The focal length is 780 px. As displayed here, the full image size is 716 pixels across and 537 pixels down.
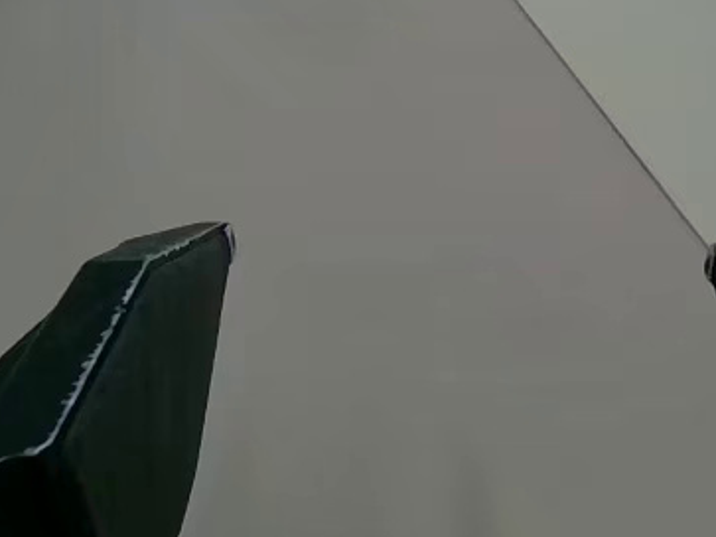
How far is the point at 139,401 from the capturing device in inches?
2.82

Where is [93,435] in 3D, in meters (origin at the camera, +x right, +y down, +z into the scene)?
(-0.020, 0.013, 0.063)

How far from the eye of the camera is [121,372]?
6.8cm

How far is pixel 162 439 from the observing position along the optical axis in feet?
0.26

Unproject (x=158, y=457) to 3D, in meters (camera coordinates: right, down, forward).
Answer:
(-0.019, 0.018, 0.077)

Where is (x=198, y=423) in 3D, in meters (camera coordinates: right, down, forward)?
(-0.018, 0.017, 0.092)

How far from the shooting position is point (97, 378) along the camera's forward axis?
0.212ft

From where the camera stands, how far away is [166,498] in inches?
3.11

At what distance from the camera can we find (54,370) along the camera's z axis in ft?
0.21

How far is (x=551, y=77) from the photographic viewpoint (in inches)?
12.71

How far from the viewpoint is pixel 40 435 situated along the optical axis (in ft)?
0.20

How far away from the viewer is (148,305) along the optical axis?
2.93 inches
